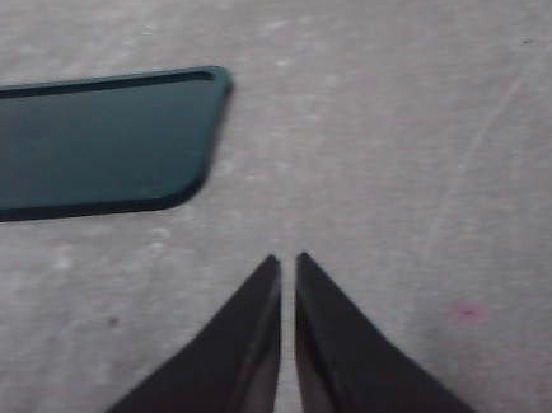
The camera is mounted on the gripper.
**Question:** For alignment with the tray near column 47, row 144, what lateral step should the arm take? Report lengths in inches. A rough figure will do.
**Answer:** left 7 inches

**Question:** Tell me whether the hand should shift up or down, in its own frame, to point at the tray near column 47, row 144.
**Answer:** down

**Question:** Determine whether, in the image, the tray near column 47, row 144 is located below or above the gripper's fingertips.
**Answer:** above

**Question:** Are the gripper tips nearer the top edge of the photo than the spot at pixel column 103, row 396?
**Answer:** yes

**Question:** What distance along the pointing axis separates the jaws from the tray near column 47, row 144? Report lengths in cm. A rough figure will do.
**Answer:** 27 centimetres

